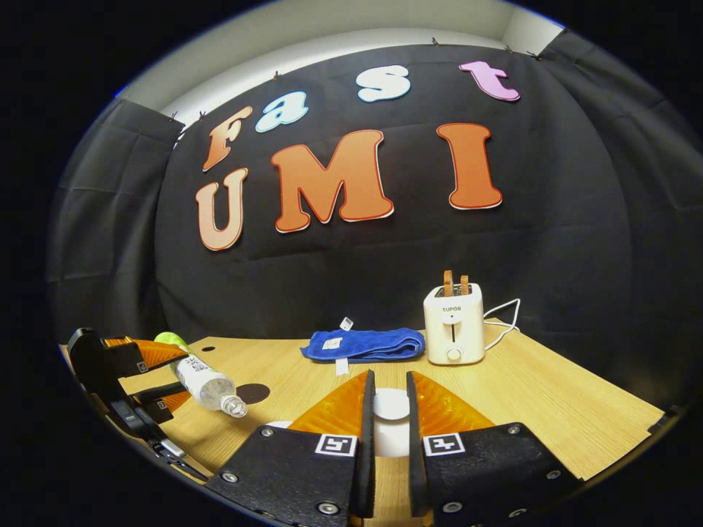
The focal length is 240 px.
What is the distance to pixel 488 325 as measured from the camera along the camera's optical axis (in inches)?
20.09

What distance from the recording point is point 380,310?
624 millimetres

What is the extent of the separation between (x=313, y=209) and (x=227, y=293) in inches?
17.51

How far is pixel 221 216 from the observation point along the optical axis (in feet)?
2.437

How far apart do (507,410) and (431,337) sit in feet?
0.712

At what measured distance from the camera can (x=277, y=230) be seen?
0.672 m

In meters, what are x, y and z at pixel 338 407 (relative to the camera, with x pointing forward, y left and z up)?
(0.098, 0.010, -0.082)

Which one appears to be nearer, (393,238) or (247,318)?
(393,238)

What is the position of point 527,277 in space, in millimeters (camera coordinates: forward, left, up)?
(487, -459, -38)

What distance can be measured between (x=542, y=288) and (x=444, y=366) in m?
0.372

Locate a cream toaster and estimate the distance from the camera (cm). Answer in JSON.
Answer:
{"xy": [455, 323], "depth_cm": 36.0}

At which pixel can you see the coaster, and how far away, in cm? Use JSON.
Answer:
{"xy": [253, 392], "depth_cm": 37.3}

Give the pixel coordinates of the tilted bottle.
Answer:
(206, 380)

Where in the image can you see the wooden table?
(562, 410)

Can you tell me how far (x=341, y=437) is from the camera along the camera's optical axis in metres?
0.067

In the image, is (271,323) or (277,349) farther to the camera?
(271,323)

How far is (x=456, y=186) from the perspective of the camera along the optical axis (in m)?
0.525

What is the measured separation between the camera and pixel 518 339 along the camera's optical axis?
384mm

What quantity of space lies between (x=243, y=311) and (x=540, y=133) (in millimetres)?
1132

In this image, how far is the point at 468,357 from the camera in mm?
355

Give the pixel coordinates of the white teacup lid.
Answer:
(391, 404)

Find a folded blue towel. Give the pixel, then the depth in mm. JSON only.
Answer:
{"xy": [365, 344], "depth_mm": 508}
